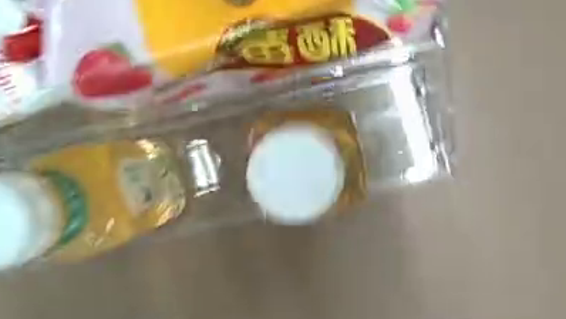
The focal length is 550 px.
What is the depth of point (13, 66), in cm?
21.9
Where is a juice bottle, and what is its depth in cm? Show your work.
Position in the image: (83, 200)
Edges: (44, 155), (78, 258)
Size in the image = √((78 - 44)² + (258 - 155)²) = 108 px
Real size ≈ 5.6 cm
Depth = focal length × real size / size in the image = 550 × 5.6 / 108 = 28.5 cm
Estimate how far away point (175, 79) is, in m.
0.23
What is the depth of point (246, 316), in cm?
39.4
